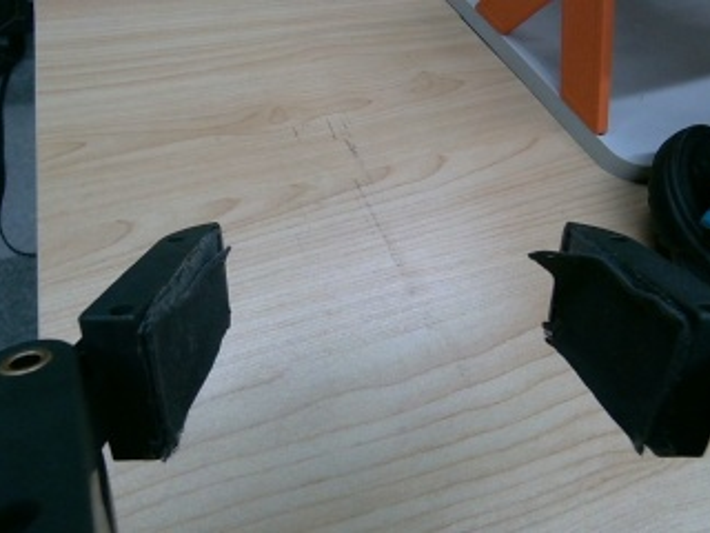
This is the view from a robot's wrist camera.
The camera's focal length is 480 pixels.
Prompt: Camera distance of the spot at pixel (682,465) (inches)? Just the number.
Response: 7.2

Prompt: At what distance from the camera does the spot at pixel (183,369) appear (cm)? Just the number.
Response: 8.6

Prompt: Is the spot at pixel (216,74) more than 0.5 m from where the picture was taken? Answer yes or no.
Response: No

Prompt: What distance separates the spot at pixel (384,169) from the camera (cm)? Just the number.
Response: 26.3

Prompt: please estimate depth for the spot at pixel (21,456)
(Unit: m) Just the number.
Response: 0.054

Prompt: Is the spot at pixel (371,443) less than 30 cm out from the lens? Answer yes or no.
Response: Yes

